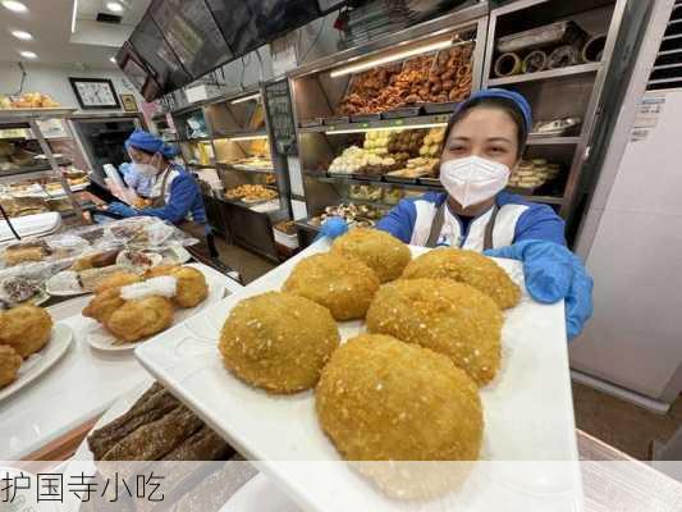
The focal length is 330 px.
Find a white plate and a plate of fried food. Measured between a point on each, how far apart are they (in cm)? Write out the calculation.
White plate: pixel (179, 316), depth ≈ 47.1 cm
Plate of fried food: pixel (108, 268), depth ≈ 58.1 cm
Difference across the image ≈ 19.1 cm
Depth difference = 58.1 - 47.1 = 11.0 cm
Distance = √(difference across the image² + depth difference²) = √(19.1² + 11.0²) = 22.0 cm
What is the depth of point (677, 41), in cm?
53.2
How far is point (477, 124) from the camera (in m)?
0.54
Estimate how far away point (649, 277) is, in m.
0.67
